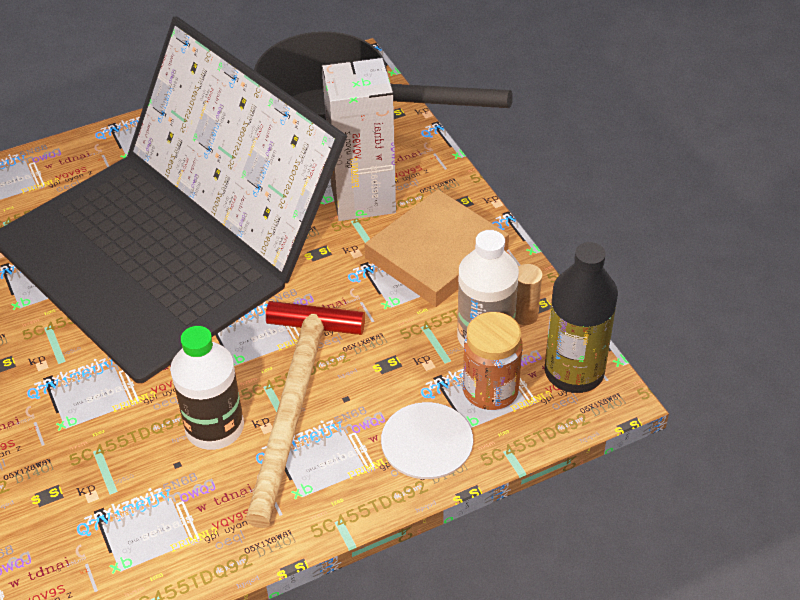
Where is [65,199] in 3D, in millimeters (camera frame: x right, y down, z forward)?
(-417, -125, 1586)

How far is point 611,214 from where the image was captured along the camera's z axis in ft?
9.49

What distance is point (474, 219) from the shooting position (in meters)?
1.53

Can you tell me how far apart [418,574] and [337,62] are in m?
1.00

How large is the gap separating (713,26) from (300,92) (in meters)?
1.95

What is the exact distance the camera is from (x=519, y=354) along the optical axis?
131.8cm

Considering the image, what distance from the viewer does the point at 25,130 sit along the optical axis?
312.5 centimetres

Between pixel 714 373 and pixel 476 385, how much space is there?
4.462 feet

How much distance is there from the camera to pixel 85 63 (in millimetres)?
3301

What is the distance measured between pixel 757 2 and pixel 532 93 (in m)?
0.73

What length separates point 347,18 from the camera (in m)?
3.41

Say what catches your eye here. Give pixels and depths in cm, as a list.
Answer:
- cylinder (528,294): 141.2 cm
- box (429,246): 149.9 cm

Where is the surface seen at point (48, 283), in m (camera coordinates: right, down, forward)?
(-0.412, -0.019, 1.490)

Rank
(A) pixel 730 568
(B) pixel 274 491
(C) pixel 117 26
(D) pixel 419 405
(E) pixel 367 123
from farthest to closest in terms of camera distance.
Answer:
(C) pixel 117 26, (A) pixel 730 568, (E) pixel 367 123, (D) pixel 419 405, (B) pixel 274 491

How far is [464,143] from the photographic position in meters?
3.07

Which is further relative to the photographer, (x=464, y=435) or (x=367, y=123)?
(x=367, y=123)

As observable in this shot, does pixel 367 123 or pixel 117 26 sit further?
pixel 117 26

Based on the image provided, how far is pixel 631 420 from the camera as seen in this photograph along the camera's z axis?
1358 mm
